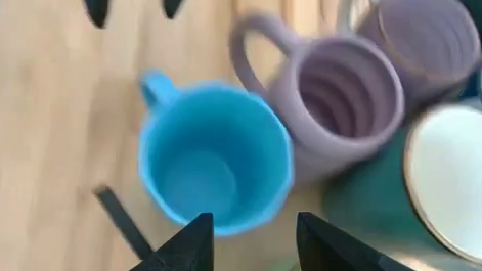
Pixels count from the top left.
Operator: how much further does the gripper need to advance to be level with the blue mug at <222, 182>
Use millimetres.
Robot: 160 mm.
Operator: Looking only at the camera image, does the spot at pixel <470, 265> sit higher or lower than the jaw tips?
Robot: Lower.
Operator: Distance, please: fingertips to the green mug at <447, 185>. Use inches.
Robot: 5.4 in.
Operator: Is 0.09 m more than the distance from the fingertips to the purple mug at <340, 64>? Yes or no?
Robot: No.
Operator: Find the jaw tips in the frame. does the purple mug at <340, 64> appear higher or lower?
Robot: Higher.
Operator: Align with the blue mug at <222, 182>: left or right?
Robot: Left.
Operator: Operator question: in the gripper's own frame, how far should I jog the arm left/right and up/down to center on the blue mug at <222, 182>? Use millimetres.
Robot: Left: 15 mm / down: 54 mm.
